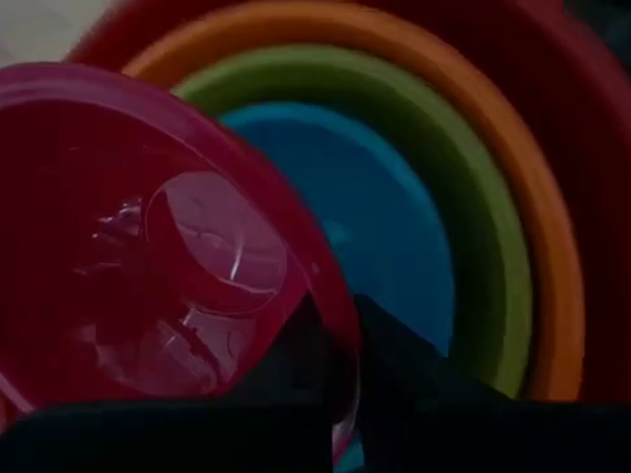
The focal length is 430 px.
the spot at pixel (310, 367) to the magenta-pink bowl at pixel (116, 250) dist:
0.096 m.
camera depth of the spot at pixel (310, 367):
0.066 m.
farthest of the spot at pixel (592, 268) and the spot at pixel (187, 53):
The spot at pixel (187, 53).
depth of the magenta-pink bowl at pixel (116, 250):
0.136 m.
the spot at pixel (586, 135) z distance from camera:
0.118 m.
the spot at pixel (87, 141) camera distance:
0.111 m.
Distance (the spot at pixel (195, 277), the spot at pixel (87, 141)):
0.051 m.
